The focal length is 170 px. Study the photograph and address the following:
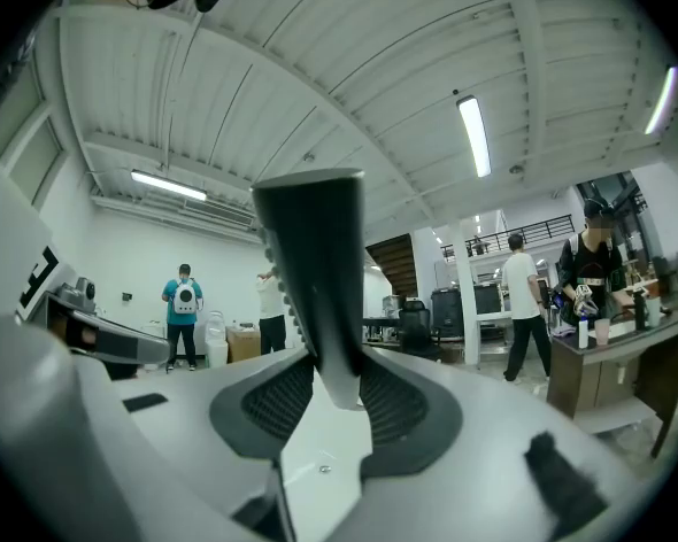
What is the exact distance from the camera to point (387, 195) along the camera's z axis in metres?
2.864

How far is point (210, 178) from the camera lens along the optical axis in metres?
1.914

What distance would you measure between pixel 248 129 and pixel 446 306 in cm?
419.1

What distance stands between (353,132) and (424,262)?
10.594 feet

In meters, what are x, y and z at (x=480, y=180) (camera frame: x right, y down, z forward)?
(2.386, -1.491, 2.230)

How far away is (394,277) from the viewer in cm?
516.0

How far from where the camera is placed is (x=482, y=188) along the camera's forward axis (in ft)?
7.891

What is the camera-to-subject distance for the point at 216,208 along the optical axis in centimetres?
265.9

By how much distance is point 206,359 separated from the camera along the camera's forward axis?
238.1 centimetres

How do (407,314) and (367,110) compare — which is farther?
(407,314)

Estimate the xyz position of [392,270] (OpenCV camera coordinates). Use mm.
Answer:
(1572, -11, 4998)

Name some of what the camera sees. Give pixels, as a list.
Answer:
- handle [309, 257]

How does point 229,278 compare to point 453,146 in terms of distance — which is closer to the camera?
point 453,146

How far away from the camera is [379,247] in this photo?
4.765m

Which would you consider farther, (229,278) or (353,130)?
(229,278)

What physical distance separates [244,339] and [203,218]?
7.770 ft

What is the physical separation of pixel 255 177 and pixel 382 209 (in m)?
2.150

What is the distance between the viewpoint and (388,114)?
139.5cm
